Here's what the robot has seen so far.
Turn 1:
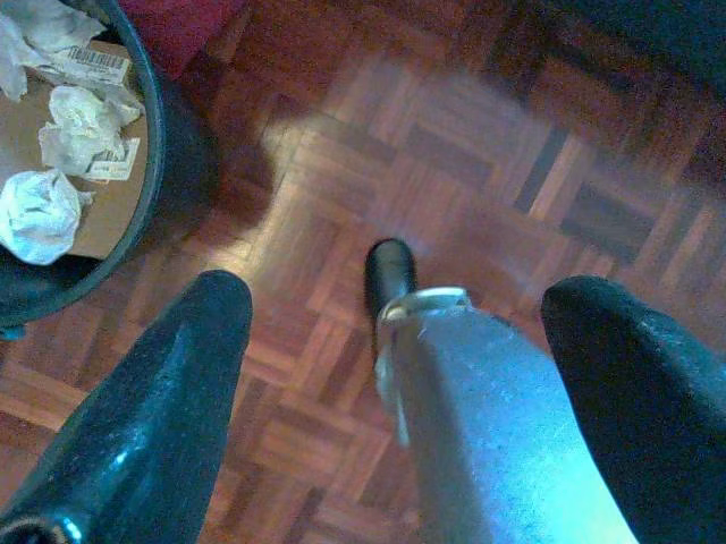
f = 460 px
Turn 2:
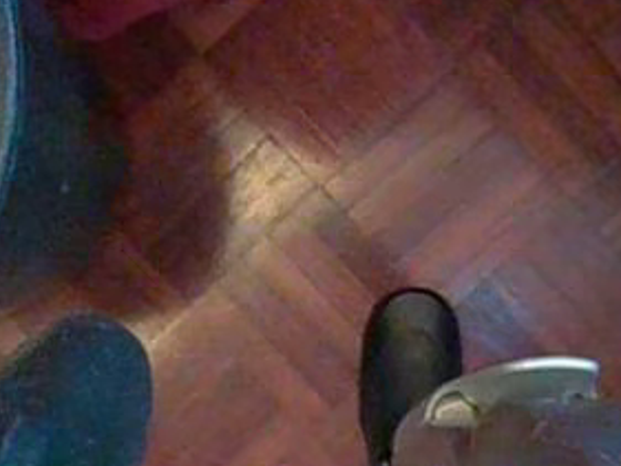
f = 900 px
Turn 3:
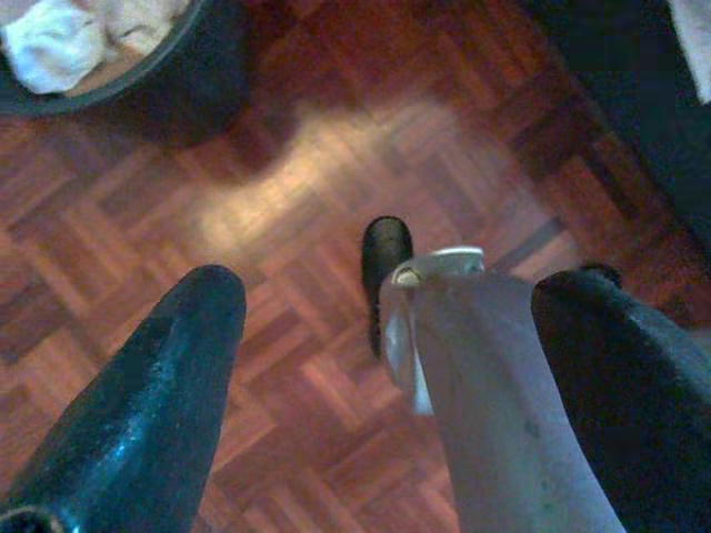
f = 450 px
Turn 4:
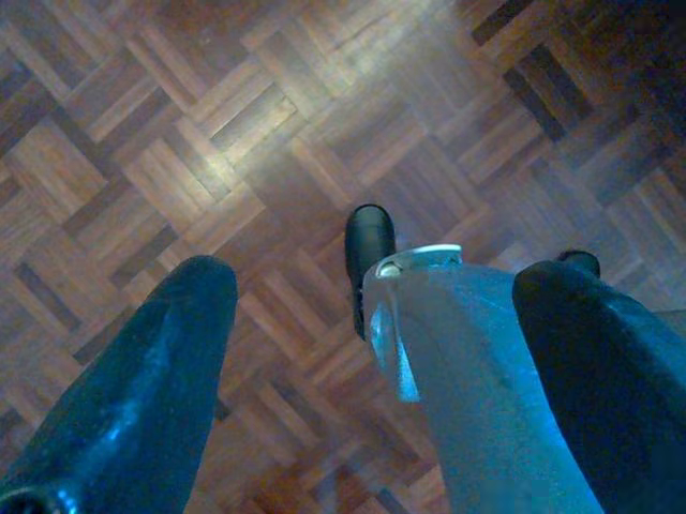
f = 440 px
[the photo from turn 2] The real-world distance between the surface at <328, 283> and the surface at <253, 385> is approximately 8.9 cm.
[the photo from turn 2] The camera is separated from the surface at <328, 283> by 62.3 cm.
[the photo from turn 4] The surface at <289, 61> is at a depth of 60.6 cm.
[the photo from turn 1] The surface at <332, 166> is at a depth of 61.6 cm.
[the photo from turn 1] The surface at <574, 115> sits 61.2 cm from the camera.
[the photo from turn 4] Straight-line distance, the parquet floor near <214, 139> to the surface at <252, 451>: 48.0 cm.
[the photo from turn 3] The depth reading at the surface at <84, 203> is 60.1 cm.
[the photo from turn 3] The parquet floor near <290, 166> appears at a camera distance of 60.1 cm.
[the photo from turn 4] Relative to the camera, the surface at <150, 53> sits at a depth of 60.4 cm.
